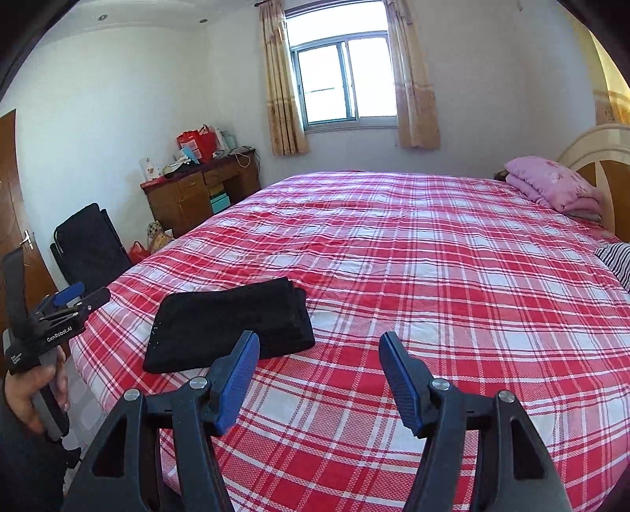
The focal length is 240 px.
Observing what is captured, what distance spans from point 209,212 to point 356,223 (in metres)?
1.731

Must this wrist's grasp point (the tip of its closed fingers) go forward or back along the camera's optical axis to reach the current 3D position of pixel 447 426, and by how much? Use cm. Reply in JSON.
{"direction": "back", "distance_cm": 7.7}

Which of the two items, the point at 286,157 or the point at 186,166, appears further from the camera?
the point at 286,157

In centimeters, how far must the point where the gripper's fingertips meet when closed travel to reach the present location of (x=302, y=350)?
22.0

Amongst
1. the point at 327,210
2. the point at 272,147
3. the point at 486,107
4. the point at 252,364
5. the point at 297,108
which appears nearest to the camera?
the point at 252,364

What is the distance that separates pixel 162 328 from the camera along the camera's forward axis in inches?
14.02

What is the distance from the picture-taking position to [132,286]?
0.513m

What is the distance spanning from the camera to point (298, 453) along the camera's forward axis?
209 millimetres

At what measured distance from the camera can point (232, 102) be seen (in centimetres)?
219.6

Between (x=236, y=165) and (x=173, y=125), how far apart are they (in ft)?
2.963

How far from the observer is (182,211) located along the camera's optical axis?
5.719 ft

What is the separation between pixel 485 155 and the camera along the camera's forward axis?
5.161 ft

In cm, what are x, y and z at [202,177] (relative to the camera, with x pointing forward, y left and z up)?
(184.2, 99.5, 82.2)

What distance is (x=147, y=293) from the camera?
48.8cm

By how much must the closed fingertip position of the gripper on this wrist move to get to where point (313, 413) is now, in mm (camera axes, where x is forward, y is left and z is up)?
(120, 4, -131)

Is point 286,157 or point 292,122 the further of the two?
point 286,157

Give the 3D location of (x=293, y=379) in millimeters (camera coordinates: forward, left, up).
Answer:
(296, 30, -142)

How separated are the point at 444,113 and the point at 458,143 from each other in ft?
0.992

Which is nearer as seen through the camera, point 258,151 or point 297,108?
point 297,108

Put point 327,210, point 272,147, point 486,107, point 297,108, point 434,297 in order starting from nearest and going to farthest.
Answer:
1. point 434,297
2. point 327,210
3. point 486,107
4. point 297,108
5. point 272,147

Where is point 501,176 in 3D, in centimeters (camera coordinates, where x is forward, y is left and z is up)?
(130.2, -138.5, 70.8)

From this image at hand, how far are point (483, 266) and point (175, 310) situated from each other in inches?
24.71

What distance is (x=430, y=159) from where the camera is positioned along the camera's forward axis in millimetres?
1832

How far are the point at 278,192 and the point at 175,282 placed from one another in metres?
0.763

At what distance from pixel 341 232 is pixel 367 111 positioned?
1.934 metres

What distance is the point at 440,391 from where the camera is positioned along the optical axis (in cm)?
6.8

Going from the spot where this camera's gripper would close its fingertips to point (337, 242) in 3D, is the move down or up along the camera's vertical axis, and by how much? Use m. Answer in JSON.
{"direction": "up", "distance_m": 0.110}
